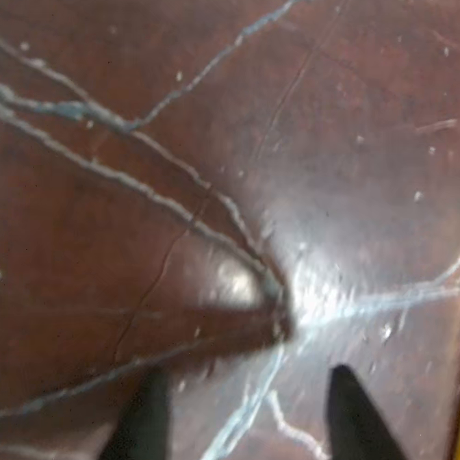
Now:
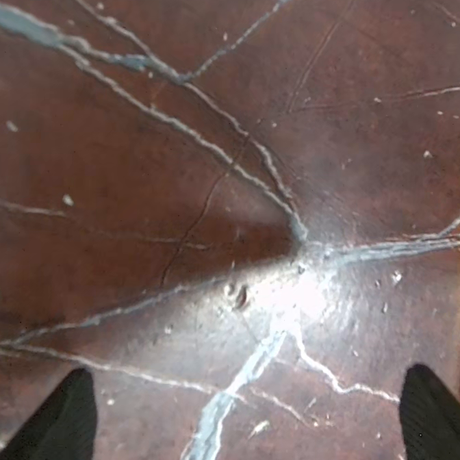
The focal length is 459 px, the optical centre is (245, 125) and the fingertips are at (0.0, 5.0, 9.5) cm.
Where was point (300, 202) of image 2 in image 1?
[274, 257]
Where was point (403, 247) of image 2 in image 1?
[393, 299]
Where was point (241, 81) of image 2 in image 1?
[200, 126]
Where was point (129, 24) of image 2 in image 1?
[60, 66]
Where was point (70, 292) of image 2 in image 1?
[4, 376]
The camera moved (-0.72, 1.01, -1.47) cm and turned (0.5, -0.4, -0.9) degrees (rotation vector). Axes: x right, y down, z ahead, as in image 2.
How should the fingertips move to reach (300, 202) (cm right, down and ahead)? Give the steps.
In image 1: (274, 257)
Lens distortion: small
With the camera's turn undone = (274, 257) rotated by (-0.5, 0.4, 0.9) degrees = (275, 262)
Disparity in y = 262 - 202 = 60 px
Pixels from centre = 262 - 125 = 137 px
Depth = (focal length * move down - pixels from centre * move ahead) / disparity = (459 * 1.01 - 137 * (-1.47)) / 60 = (463.59 - (-201.39)) / 60 = 664.98 / 60 = 11.1 cm
Right of the camera ≈ 1.3 cm
Down from the camera ≈ 1.7 cm
From the fingertips = (right, down, depth) - fingertips = (1.3, 1.7, 11.1) - (0.0, 5.0, 9.5) = (1.3, -3.3, 1.6) cm
If I closed now, would that point be between the fingertips? no
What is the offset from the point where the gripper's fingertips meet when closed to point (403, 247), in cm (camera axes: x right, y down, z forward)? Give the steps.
In image 1: (393, 299)
Lens distortion: small
With the camera's turn undone = (393, 299) rotated by (-0.5, 0.4, 0.9) degrees = (394, 306)
Disparity in y = 306 - 247 = 59 px
Pixels from centre = 306 - 125 = 181 px
Depth = (focal length * move down - pixels from centre * move ahead) / disparity = (459 * 1.01 - 181 * (-1.47)) / 59 = (463.59 - (-266.07)) / 59 = 729.66 / 59 = 12.4 cm
Right of the camera ≈ 4.3 cm
Down from the camera ≈ 3.1 cm
From the fingertips = (right, down, depth) - fingertips = (4.3, 3.1, 12.4) - (0.0, 5.0, 9.5) = (4.3, -1.9, 2.9) cm
If I closed now, would that point be between the fingertips? no
